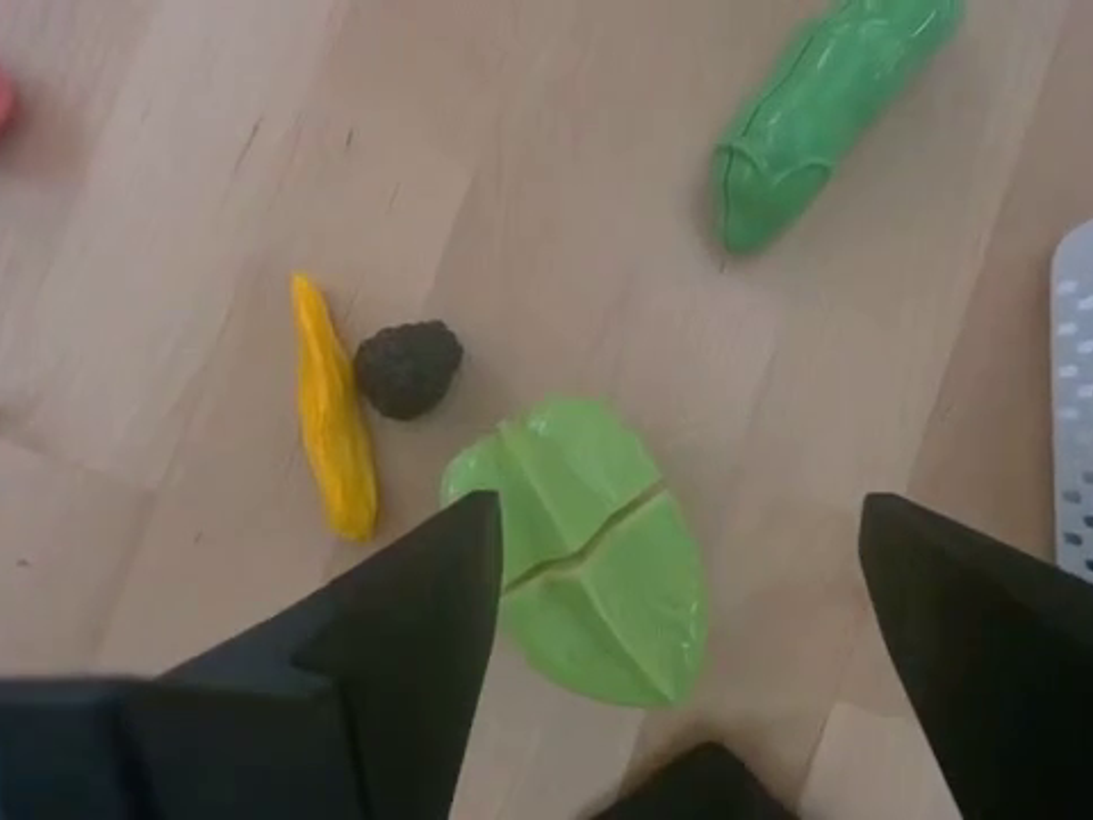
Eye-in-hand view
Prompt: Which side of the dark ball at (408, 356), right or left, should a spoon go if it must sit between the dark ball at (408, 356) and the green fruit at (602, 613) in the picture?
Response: right

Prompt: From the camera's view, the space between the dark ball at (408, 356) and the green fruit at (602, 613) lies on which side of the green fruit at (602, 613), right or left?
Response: left

